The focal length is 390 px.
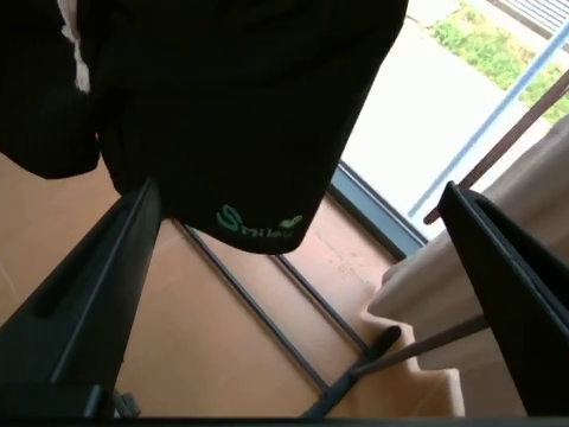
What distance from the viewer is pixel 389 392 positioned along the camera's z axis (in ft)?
3.453

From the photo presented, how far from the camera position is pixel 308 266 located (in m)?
1.205

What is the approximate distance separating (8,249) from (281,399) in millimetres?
876

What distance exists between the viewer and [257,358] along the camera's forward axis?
105.6 cm

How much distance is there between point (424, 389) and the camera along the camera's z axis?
3.496ft

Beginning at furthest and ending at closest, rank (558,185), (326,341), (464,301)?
(326,341) → (464,301) → (558,185)

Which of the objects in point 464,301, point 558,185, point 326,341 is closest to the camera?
point 558,185

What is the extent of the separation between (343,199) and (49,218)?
3.044ft

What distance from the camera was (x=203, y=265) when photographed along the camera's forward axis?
1.168m

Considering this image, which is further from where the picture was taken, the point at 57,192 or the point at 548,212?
the point at 57,192

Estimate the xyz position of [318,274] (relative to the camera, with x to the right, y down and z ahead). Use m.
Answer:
(0.105, 0.190, 1.195)

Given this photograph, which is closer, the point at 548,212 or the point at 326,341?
the point at 548,212

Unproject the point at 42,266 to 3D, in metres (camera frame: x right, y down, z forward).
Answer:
(-0.691, 0.150, 1.060)

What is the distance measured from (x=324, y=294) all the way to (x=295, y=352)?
195mm

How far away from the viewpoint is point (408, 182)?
1.349 m

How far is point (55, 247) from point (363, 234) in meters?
0.951

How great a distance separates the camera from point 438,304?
86.4cm

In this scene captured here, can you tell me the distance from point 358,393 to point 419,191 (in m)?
0.702

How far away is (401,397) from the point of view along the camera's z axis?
1.048 m

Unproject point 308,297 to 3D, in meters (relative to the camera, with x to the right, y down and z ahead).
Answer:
(0.073, 0.251, 1.153)

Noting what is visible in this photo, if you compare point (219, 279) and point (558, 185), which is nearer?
point (558, 185)

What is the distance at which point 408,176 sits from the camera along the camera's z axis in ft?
4.446

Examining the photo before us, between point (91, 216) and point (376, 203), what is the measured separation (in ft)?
2.990
